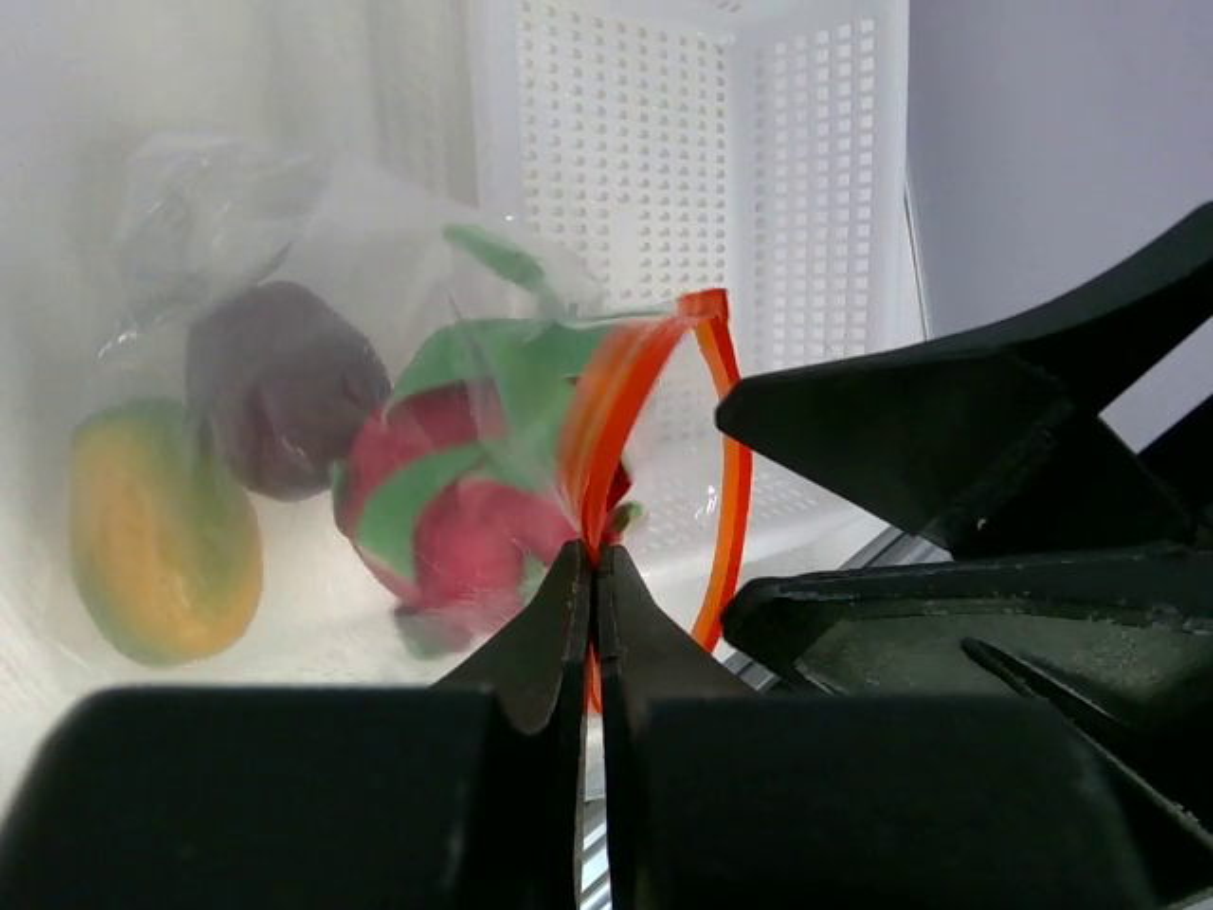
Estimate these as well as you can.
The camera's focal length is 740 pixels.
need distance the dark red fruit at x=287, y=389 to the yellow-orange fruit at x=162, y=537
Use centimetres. 8.5 centimeters.
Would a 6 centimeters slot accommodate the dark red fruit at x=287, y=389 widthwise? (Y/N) N.
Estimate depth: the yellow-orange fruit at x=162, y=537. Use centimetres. 30.6 centimeters.
